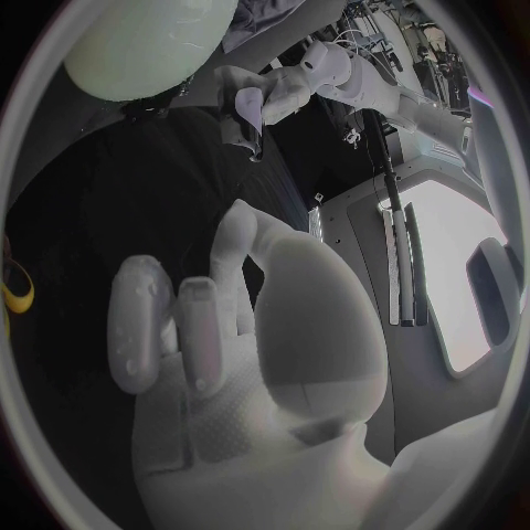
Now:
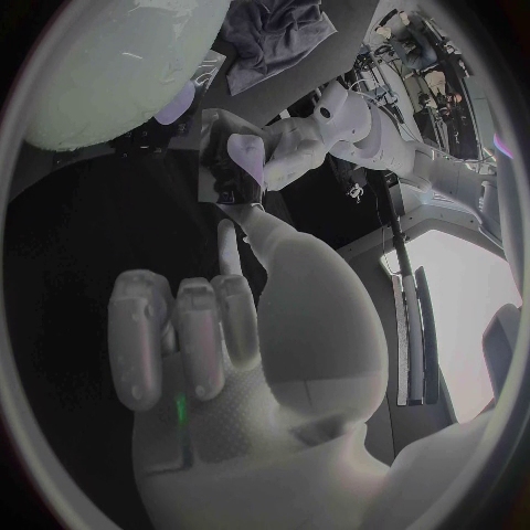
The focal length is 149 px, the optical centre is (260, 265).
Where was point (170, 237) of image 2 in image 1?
[173, 193]
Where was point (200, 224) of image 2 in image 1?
[199, 178]
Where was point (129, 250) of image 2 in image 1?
[137, 210]
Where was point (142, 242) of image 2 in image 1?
[148, 201]
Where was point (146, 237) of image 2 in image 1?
[151, 197]
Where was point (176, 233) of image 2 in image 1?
[178, 189]
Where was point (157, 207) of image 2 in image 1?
[157, 167]
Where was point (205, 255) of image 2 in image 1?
[207, 205]
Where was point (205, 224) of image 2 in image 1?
[204, 177]
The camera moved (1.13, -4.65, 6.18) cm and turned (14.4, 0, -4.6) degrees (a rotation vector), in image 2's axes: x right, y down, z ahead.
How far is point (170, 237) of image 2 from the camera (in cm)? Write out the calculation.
Same point in image 1: (173, 193)
Lens distortion: too large to triangulate
Depth by eye ≈ 59.8 cm
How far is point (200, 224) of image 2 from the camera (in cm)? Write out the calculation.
Same point in image 1: (199, 178)
Lens distortion: too large to triangulate
Depth by eye ≈ 78.6 cm
